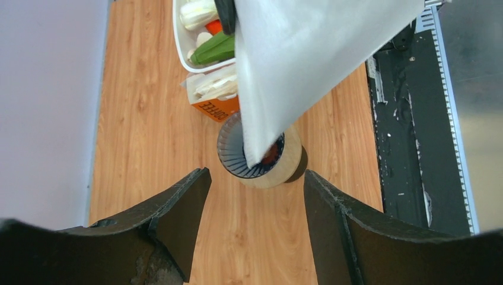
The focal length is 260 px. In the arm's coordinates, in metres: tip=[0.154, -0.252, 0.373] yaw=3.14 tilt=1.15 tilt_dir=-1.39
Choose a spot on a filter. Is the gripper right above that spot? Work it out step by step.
Filter: at (296, 60)
Going straight down, the gripper lands at: (325, 194)
Gap right in the image ≈ 0.038 m, after correcting for the viewing angle (in raw pixels, the point is left of the landing spot)
Gap up in the image ≈ 0.037 m
Image right, in the arm's axes = (cos(yaw), sin(yaw)) = (cos(3.14), sin(3.14)) = (-1.000, 0.002)
Image up, in the arm's axes = (-sin(yaw), cos(yaw)) = (-0.002, -1.000)
Move = gap right * image right + gap up * image up = 0.038 * (-1.000, 0.002) + 0.037 * (-0.002, -1.000) = (-0.038, -0.037) m
New position = tip + move = (0.154, -0.252) + (-0.038, -0.037) = (0.116, -0.289) m
Length of the move = sqrt((-0.038)^2 + (-0.037)^2) = 0.053 m
Lined up (within 0.02 m)? 0.053 >= 0.02, so no
